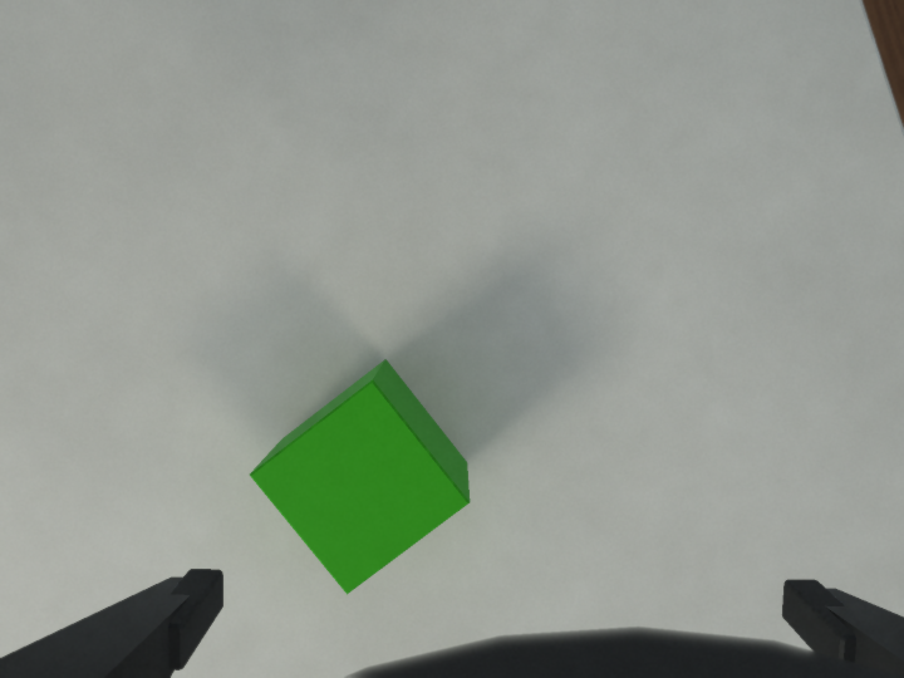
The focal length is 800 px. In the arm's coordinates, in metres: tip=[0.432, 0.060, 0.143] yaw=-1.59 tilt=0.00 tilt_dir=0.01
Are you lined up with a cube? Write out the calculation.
Cube: at (365, 477)
Going straight down, the gripper lands at: (479, 433)
Error right in the picture ~ -0.034 m
Error up in the picture ~ -0.004 m
Picture right, in the arm's axes = (cos(yaw), sin(yaw)) = (cos(-1.59), sin(-1.59)) = (-0.019, -1.000)
Picture up, in the arm's axes = (-sin(yaw), cos(yaw)) = (1.000, -0.019)
Move = error right * picture right + error up * picture up = -0.034 * (-0.019, -1.000) + (-0.004) * (1.000, -0.019) = (-0.003, 0.034) m
New position = tip + move = (0.432, 0.060) + (-0.003, 0.034) = (0.429, 0.094) m
Length of the move = sqrt((-0.003)**2 + 0.034**2) = 0.034 m
Lined up (within 0.02 m)? 0.034 >= 0.02, so no
